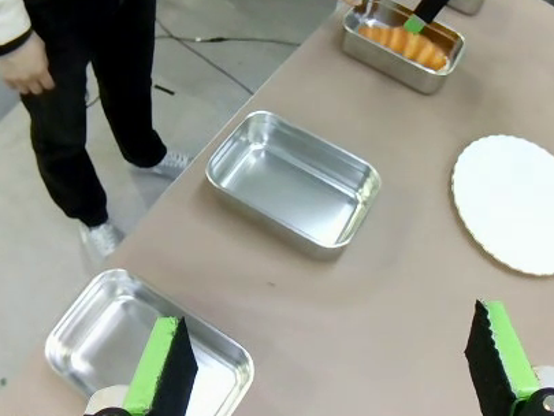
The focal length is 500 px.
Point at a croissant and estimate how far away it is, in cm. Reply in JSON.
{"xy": [412, 47], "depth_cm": 72.8}
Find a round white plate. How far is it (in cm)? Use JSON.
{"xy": [519, 201], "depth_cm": 64.8}
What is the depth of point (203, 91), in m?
1.868
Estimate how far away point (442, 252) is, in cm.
59.8
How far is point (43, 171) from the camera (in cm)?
120.8
